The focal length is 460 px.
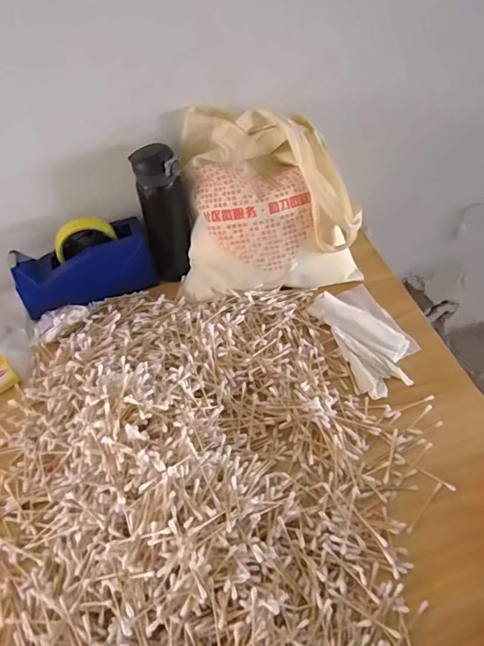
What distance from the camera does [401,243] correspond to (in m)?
1.234

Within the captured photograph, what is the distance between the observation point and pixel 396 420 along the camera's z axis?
581mm

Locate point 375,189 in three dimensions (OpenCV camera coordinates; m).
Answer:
(0.351, -0.349, 1.198)

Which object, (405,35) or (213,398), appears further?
(405,35)

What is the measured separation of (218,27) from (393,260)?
743 millimetres

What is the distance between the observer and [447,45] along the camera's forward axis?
0.908 meters

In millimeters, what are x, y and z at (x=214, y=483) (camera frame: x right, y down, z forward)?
(-30, 176, 499)

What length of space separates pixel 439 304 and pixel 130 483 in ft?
3.212

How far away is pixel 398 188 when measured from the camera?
1.162 metres

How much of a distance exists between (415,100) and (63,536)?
1.061 m

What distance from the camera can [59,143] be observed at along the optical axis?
62.8cm

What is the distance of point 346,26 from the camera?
3.249 feet

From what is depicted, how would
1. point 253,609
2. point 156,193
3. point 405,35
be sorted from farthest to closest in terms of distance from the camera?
point 405,35
point 156,193
point 253,609

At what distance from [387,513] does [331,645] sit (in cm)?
14.3

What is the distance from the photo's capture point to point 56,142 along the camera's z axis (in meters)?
0.627

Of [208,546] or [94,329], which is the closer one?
[208,546]

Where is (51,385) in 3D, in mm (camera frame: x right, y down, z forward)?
(-256, 85, 613)

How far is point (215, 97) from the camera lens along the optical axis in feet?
3.925

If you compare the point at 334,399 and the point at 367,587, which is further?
the point at 334,399

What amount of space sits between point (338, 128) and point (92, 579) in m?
1.091

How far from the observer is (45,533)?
496 millimetres

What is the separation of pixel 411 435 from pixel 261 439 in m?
0.185

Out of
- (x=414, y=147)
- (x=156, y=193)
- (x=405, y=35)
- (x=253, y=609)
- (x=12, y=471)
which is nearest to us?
(x=253, y=609)
